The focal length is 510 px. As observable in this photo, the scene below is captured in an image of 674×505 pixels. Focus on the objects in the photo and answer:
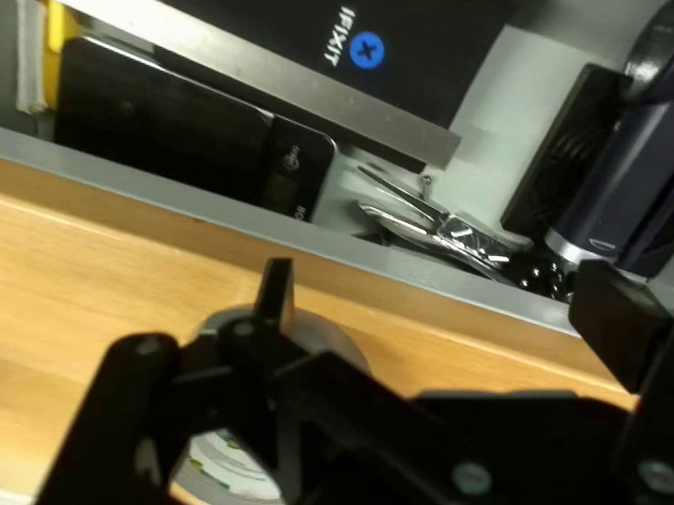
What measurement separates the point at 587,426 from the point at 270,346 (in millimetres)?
62

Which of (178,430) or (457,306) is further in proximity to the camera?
(457,306)

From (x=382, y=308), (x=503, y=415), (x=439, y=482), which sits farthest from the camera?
(x=382, y=308)

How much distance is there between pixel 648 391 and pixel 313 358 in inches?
2.30

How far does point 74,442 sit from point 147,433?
1.1cm

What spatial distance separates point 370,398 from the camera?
0.09 meters

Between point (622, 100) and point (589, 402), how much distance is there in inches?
12.17

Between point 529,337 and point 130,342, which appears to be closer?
point 130,342

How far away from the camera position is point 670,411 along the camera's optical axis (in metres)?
0.08

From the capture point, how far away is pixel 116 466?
0.08 metres

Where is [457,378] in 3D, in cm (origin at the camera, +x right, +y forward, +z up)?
(6.8, 29.1, -7.2)

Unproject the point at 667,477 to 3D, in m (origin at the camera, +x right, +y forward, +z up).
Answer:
(0.043, 0.067, -0.029)

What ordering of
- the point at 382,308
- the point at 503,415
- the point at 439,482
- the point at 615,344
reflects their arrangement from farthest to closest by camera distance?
the point at 382,308 > the point at 615,344 > the point at 503,415 > the point at 439,482

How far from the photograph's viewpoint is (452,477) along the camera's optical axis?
67 mm

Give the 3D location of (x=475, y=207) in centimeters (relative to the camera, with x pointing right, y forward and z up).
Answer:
(11.0, 40.7, 3.5)

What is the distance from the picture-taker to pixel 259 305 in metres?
0.13

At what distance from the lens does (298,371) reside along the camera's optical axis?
92mm

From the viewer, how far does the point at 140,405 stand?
8.9 centimetres

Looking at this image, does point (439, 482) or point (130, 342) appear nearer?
point (439, 482)

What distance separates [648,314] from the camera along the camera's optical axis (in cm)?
12.5

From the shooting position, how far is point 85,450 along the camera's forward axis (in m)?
0.08

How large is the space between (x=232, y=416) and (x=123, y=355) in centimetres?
2.9
